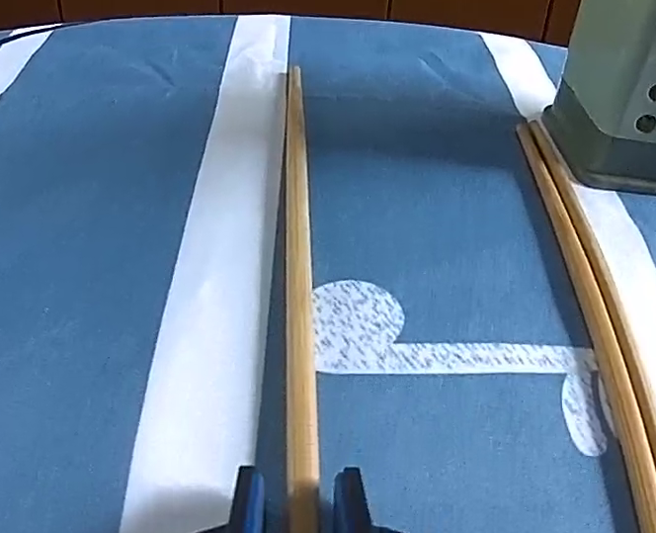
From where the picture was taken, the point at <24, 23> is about 1240 mm away.
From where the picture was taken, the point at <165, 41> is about 284 mm away.
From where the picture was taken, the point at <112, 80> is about 253 mm away.
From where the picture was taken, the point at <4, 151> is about 213 mm away.
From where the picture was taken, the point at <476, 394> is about 148 mm away.
